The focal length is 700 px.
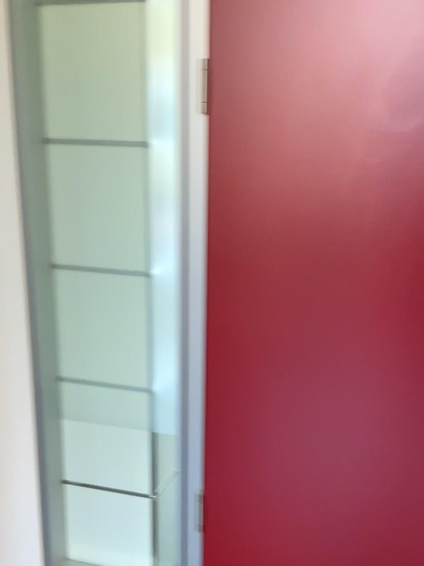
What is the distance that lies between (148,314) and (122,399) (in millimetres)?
285

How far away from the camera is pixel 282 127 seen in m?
1.67

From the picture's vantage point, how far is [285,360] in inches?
70.1

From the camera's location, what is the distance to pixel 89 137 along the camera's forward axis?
1.95 metres

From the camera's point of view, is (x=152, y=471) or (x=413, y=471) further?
(x=152, y=471)

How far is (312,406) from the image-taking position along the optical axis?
1.78m

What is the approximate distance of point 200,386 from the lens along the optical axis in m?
1.88

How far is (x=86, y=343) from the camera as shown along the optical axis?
6.82 ft

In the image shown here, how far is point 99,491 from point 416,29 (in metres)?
1.57

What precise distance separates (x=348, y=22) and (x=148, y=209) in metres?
0.70

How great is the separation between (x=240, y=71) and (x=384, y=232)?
51cm

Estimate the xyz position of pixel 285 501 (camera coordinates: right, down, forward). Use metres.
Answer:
(0.20, 0.59, 1.86)

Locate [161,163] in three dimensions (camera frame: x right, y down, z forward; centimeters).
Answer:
(-13, -31, 187)

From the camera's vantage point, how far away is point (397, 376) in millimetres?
1697

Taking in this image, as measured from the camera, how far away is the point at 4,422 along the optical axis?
83.6 inches

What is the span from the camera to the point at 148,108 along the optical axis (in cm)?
188

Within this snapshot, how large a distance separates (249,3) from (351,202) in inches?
20.0

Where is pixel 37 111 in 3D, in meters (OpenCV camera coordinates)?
(-0.48, -0.47, 1.98)

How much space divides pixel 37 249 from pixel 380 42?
3.60ft

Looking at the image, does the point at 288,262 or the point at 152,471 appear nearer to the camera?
the point at 288,262
